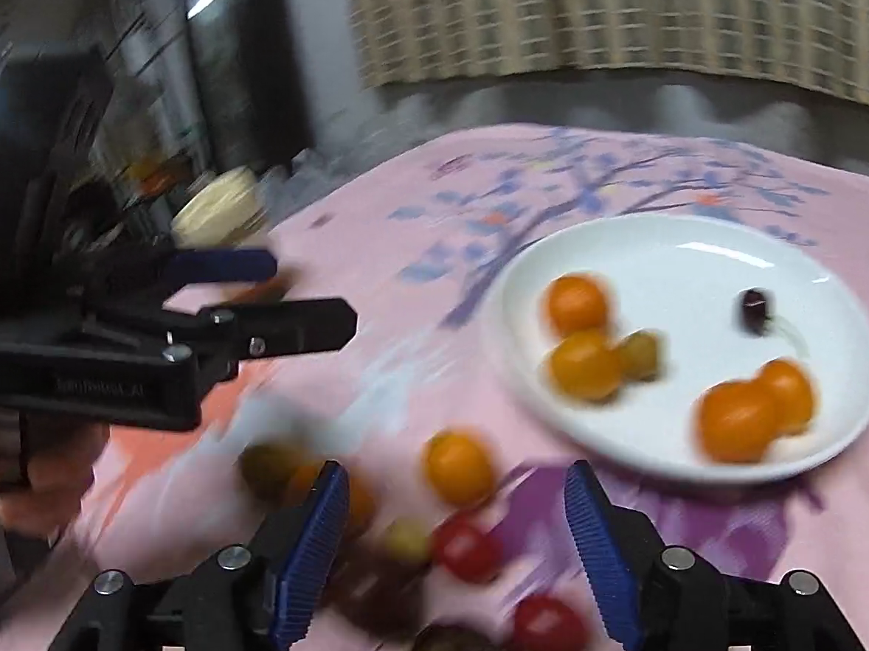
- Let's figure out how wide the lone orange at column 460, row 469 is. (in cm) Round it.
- 3 cm
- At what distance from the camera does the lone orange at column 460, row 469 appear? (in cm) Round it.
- 19 cm
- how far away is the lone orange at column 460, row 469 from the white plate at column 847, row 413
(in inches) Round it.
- 8 in
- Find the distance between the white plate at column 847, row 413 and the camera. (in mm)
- 170 mm
